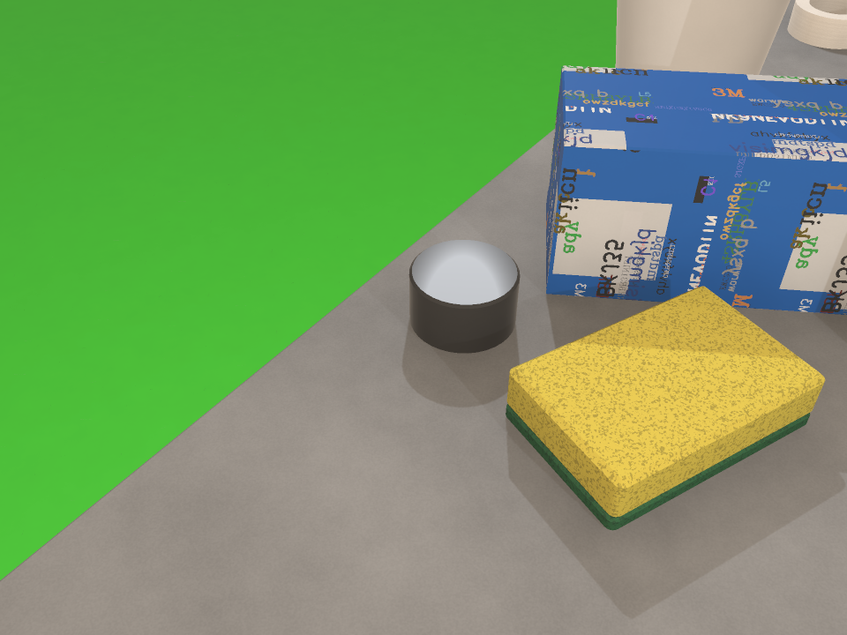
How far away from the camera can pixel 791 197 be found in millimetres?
320

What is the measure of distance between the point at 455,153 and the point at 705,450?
2.044m

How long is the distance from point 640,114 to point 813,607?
18.5 cm

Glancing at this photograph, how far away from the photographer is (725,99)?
0.343 metres

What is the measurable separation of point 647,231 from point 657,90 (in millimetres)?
60

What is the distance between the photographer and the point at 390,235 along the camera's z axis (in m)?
1.981

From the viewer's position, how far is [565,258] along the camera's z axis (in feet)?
1.148

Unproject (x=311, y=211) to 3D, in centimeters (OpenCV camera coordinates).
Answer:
(-26.8, -25.4, 205.7)

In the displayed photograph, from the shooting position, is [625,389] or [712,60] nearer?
[625,389]

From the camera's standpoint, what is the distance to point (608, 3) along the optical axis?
9.954 ft

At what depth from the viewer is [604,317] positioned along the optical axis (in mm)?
352

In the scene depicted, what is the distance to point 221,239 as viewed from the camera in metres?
1.970

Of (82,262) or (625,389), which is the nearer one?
(625,389)

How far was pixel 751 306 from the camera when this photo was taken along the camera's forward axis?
0.355m

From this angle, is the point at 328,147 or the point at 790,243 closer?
the point at 790,243

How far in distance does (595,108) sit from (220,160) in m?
2.010

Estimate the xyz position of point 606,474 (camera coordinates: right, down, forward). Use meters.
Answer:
(0.056, 0.048, 0.263)
